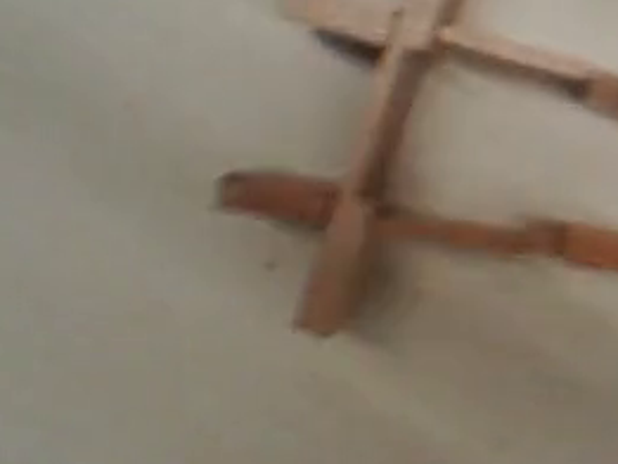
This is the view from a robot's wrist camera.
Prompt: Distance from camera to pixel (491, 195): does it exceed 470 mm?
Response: no

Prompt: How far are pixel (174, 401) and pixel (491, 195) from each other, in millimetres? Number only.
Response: 70

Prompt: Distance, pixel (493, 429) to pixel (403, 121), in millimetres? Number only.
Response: 59

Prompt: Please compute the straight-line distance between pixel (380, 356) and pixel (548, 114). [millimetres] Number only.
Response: 54

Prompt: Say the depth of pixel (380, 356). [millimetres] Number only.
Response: 214

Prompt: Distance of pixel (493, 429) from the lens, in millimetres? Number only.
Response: 211

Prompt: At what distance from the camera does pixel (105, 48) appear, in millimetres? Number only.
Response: 220

